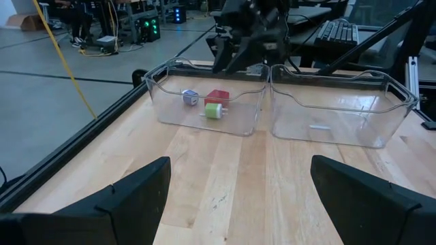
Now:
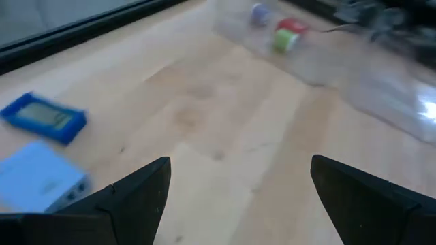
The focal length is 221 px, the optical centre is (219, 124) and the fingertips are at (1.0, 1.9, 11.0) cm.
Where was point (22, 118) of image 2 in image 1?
out of view
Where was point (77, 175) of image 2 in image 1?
out of view
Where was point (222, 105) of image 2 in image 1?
[181, 179]
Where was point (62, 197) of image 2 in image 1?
out of view
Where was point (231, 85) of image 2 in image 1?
[184, 159]
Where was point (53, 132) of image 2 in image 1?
out of view
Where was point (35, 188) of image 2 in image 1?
out of view
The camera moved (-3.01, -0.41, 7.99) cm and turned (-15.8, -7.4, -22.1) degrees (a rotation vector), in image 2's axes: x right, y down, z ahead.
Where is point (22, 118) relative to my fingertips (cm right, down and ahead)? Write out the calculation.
In image 1: out of view, so can't triangulate
Depth ≈ 21.3 cm
Right of the camera ≈ -19.3 cm
Down from the camera ≈ -0.6 cm
From the fingertips = (right, down, depth) - fingertips = (-19.3, -0.6, 21.3) - (1.0, 1.9, 11.0) = (-20.3, -2.5, 10.3) cm
Would the fingertips close on that exact spot? no
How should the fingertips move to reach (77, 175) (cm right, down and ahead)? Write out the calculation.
In image 1: out of view, so can't triangulate
Depth ≈ 17.7 cm
Right of the camera ≈ -11.5 cm
Down from the camera ≈ 4.2 cm
From the fingertips = (right, down, depth) - fingertips = (-11.5, 4.2, 17.7) - (1.0, 1.9, 11.0) = (-12.5, 2.3, 6.7) cm
Would the fingertips close on that exact spot? no
